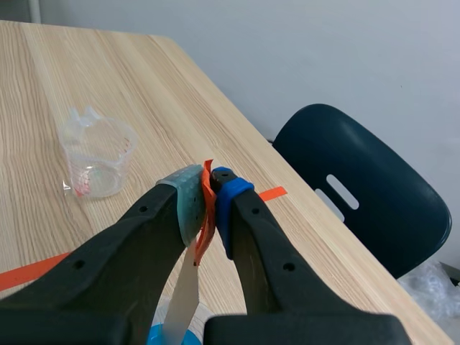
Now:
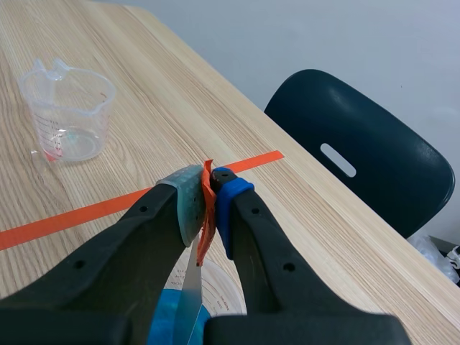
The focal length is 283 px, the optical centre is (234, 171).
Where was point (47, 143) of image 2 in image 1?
[77, 179]
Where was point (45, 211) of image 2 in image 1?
[73, 243]
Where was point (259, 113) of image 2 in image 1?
[268, 146]
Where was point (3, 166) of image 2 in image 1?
[40, 200]
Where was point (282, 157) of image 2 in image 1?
[285, 193]
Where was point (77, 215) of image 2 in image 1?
hidden
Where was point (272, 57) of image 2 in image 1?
[288, 82]
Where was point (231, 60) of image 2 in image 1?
[247, 83]
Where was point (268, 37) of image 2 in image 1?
[284, 63]
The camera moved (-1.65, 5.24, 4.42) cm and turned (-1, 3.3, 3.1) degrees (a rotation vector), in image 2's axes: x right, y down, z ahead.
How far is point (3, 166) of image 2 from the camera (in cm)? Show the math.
Same point in image 1: (40, 200)
Lens distortion: too large to triangulate
Depth by eye: about 30.8 cm
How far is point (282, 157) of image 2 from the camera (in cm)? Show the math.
Same point in image 1: (285, 193)
Lens distortion: small
Corrected for the turn = (285, 193) rotated by (1, -3.3, -3.1) degrees = (269, 186)
Disparity in y = 186 - 157 = 29 px
Pixels from centre = 186 - 171 = 15 px
Depth = (focal length * move down - pixels from centre * move ahead) / disparity = (283 * 5.24 - 15 * 4.42) / 29 = (1482.92 - 66.3) / 29 = 1416.62 / 29 = 48.8 cm
